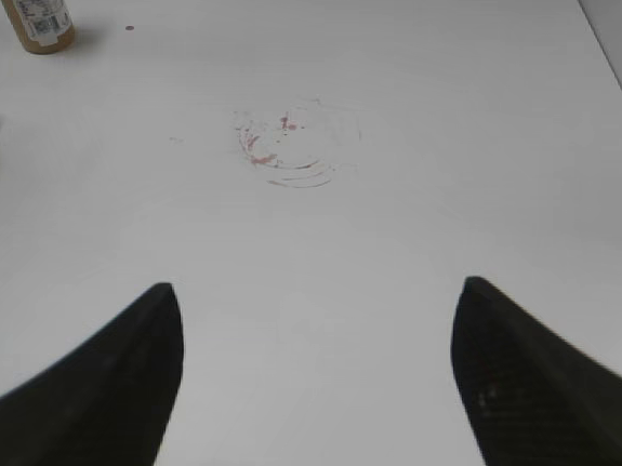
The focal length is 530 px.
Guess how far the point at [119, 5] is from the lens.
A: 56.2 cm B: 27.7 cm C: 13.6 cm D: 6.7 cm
A
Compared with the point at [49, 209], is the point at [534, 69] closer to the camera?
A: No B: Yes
A
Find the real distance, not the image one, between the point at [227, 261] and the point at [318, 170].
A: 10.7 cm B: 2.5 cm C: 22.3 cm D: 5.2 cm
A
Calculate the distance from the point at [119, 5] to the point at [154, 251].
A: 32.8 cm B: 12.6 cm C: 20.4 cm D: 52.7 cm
A
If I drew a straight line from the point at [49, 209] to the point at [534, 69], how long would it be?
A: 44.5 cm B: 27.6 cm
A
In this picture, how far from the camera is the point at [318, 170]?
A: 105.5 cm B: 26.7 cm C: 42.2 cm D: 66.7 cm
C
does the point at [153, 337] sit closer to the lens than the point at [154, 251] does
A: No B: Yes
B
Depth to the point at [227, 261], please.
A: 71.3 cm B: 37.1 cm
B
